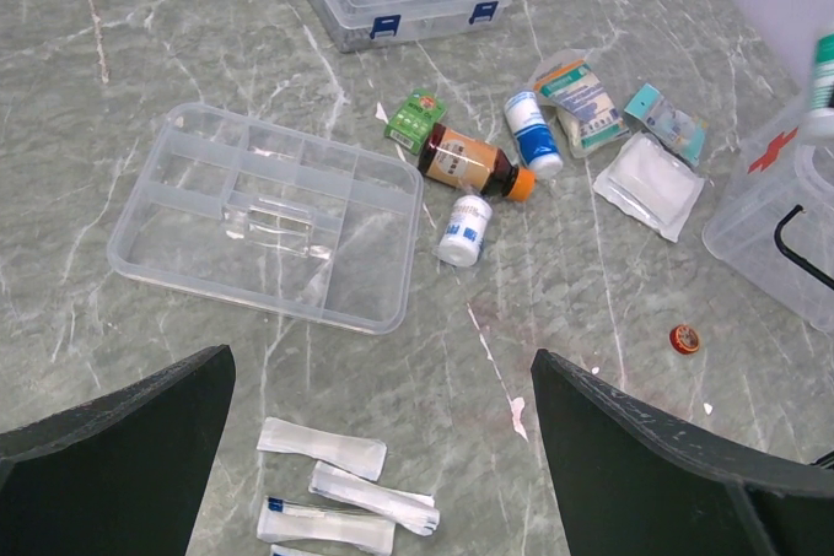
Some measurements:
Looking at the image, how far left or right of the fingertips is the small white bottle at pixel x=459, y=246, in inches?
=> 1.9 inches to the right.
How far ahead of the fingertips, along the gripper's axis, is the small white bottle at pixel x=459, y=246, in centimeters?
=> 21.4 centimeters.
